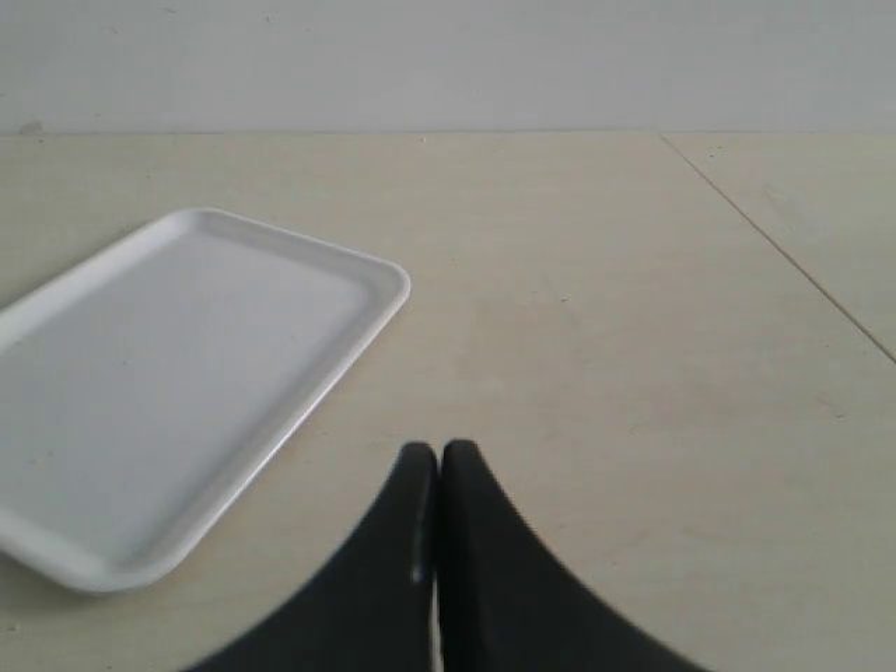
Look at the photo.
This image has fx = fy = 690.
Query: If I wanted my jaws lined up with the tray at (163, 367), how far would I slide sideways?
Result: 14.9 centimeters left
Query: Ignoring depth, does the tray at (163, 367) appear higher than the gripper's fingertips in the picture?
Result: Yes
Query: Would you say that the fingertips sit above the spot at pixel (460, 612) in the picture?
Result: Yes
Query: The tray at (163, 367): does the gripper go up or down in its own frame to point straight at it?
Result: Down
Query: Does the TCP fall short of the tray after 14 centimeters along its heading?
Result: Yes
